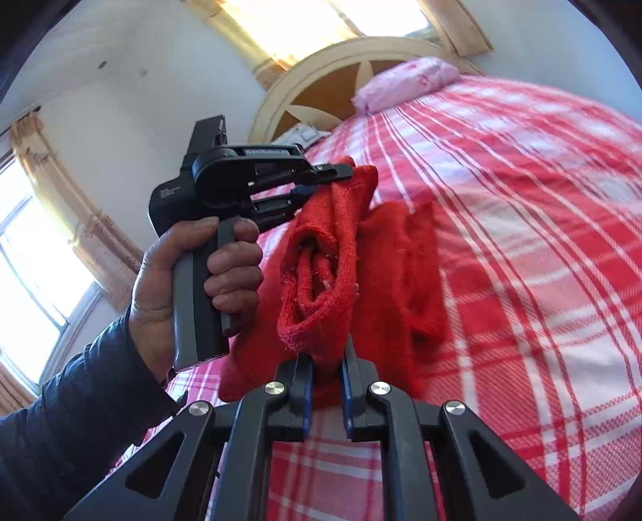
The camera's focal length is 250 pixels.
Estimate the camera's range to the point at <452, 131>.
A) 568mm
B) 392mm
B) 392mm
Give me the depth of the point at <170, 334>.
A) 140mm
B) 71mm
A) 140mm
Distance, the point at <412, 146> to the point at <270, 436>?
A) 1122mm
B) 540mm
B) 540mm
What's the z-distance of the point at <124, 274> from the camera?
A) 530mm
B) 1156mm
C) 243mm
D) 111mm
B) 1156mm
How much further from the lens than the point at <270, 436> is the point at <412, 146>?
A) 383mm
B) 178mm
A) 383mm
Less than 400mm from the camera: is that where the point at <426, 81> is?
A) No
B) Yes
A) No
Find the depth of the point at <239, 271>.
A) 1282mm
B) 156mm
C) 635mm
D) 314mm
B) 156mm
